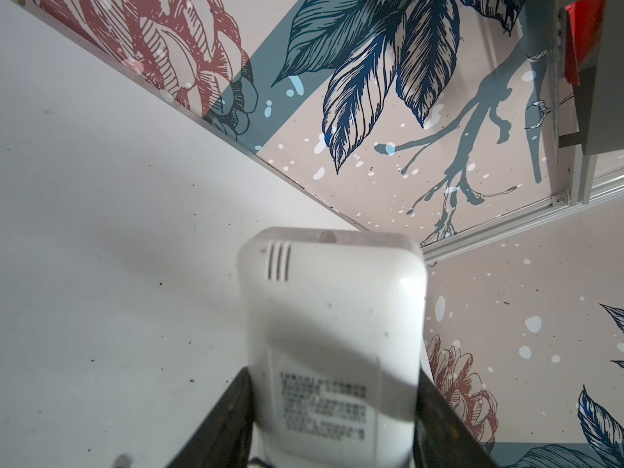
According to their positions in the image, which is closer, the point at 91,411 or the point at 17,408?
the point at 17,408

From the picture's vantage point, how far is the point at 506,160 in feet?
1.604

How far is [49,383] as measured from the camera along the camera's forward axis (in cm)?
17.0

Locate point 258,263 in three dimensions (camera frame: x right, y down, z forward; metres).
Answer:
(-0.014, 0.007, 0.071)

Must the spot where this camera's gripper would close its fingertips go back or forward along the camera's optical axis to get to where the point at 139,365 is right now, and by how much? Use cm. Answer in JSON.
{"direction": "forward", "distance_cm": 11.0}

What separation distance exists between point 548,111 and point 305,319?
0.554 m

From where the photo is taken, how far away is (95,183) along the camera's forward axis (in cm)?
22.5

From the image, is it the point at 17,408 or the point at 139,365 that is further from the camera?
the point at 139,365

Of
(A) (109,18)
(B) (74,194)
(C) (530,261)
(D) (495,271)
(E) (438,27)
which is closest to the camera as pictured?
(B) (74,194)

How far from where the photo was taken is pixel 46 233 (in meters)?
0.192

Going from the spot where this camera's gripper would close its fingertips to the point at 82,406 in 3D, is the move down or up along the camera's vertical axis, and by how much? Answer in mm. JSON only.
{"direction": "down", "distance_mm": 51}

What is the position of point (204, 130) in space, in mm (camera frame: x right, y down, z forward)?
(-133, -121, 336)

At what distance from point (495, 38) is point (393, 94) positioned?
0.441ft

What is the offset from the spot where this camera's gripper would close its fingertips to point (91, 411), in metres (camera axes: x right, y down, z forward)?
(-0.144, 0.056, 0.084)

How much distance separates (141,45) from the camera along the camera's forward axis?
0.967 ft

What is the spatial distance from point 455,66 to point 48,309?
0.473 meters

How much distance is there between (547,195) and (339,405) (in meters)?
0.756

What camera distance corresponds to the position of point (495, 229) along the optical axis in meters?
0.651

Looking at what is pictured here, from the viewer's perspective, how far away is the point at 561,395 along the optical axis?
0.498 m

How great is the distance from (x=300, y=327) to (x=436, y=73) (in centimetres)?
40.0

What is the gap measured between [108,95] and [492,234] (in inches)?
30.88

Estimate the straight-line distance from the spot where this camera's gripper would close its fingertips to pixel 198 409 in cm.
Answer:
18.2

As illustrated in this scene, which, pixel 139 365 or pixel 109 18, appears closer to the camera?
pixel 139 365

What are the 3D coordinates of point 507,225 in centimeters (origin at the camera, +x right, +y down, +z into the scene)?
(49.7, -2.1, 63.5)

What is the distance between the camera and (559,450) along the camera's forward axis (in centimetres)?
48.1

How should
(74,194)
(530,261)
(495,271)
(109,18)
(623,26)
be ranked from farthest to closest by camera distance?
(495,271), (530,261), (109,18), (74,194), (623,26)

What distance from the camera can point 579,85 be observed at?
0.205 metres
